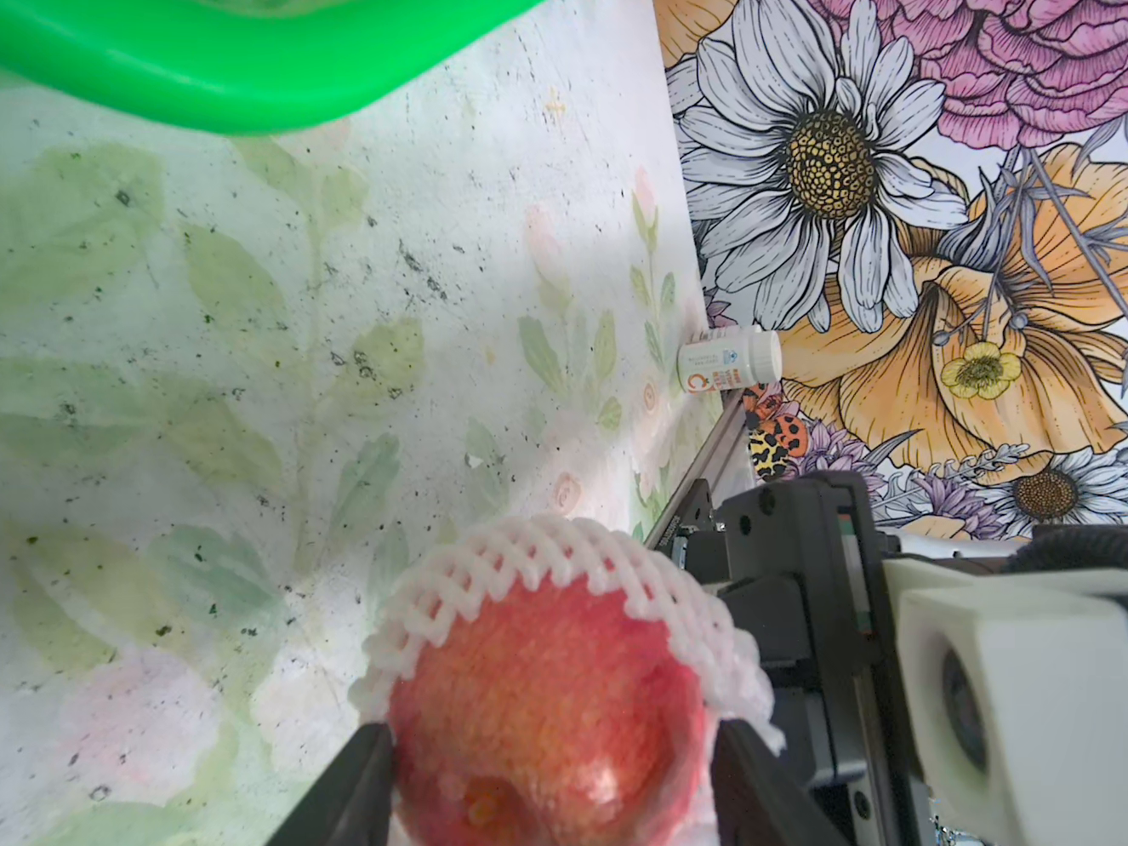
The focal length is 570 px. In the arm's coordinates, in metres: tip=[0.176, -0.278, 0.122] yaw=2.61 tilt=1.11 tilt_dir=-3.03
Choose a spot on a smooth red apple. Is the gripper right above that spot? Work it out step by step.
Smooth red apple: pixel (547, 718)
Where the gripper would land: (562, 758)
Gap right in the image: about -0.009 m
Gap up in the image: about 0.010 m
Image right, in the arm's axes = (cos(yaw), sin(yaw)) = (cos(2.61), sin(2.61)) = (-0.862, 0.507)
Image up, in the arm's axes = (-sin(yaw), cos(yaw)) = (-0.507, -0.862)
Move = gap right * image right + gap up * image up = -0.009 * (-0.862, 0.507) + 0.010 * (-0.507, -0.862) = (0.003, -0.013) m
Goal = tip + move = (0.176, -0.278) + (0.003, -0.013) = (0.179, -0.291) m
Length of the move = sqrt(0.003^2 + (-0.013)^2) = 0.013 m
Lined up (within 0.02 m)? 0.013 < 0.02, so yes
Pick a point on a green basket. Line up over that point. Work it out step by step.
Green basket: pixel (105, 20)
Where the gripper would land: (562, 758)
Gap right in the image: about -0.061 m
Gap up in the image: about 0.092 m
Image right, in the arm's axes = (cos(yaw), sin(yaw)) = (cos(2.61), sin(2.61)) = (-0.862, 0.507)
Image up, in the arm's axes = (-sin(yaw), cos(yaw)) = (-0.507, -0.862)
Move = gap right * image right + gap up * image up = -0.061 * (-0.862, 0.507) + 0.092 * (-0.507, -0.862) = (0.006, -0.110) m
Goal = tip + move = (0.176, -0.278) + (0.006, -0.110) = (0.182, -0.388) m
Length of the move = sqrt(0.006^2 + (-0.110)^2) = 0.110 m
Already lined up (within 0.02 m)? 0.110 >= 0.02, so no
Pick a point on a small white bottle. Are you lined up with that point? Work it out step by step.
Small white bottle: pixel (734, 357)
Where the gripper would land: (562, 758)
Gap right in the image: about 0.395 m
Gap up in the image: about 0.150 m
Image right, in the arm's axes = (cos(yaw), sin(yaw)) = (cos(2.61), sin(2.61)) = (-0.862, 0.507)
Image up, in the arm's axes = (-sin(yaw), cos(yaw)) = (-0.507, -0.862)
Move = gap right * image right + gap up * image up = 0.395 * (-0.862, 0.507) + 0.150 * (-0.507, -0.862) = (-0.417, 0.071) m
Goal = tip + move = (0.176, -0.278) + (-0.417, 0.071) = (-0.241, -0.207) m
Length of the move = sqrt((-0.417)^2 + 0.071^2) = 0.423 m
Lined up (within 0.02 m)? 0.423 >= 0.02, so no
